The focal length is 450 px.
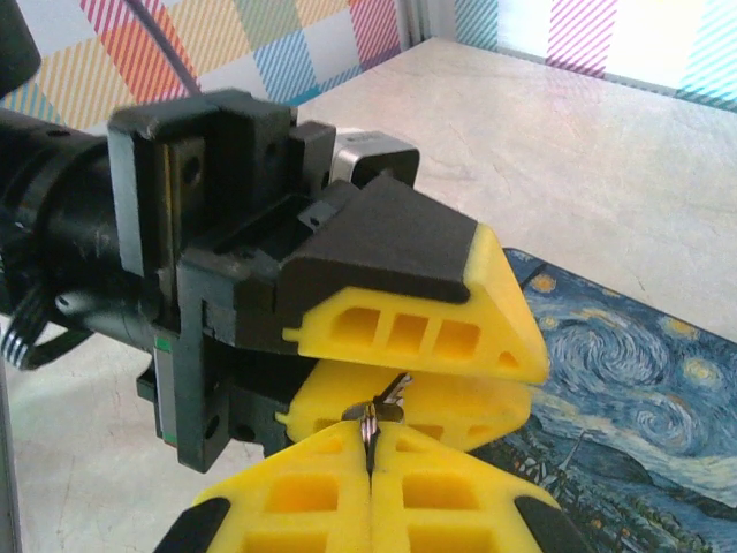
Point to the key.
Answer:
(375, 417)

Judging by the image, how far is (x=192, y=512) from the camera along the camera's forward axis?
0.201 ft

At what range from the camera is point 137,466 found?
0.319 meters

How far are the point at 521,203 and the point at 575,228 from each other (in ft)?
0.186

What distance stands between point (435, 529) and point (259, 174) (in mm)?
82

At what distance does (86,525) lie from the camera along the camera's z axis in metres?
0.297

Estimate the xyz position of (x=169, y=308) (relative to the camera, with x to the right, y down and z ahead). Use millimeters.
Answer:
(-44, 7, 104)

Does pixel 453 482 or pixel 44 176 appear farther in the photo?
pixel 44 176

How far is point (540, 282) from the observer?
0.858 ft

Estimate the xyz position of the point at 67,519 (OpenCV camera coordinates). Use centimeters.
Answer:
(-20.0, 16.3, 30.3)

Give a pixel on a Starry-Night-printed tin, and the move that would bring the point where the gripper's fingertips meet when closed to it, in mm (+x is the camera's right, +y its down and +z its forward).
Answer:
(628, 380), offset (124, 14, 120)

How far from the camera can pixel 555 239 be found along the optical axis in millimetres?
384

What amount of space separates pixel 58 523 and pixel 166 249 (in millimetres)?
312

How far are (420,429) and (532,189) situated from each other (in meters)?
0.371

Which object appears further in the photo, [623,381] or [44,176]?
[623,381]

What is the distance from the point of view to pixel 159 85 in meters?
0.595

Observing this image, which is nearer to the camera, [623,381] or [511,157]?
[623,381]

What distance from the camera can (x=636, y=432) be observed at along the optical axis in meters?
0.197

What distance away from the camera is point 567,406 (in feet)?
0.692
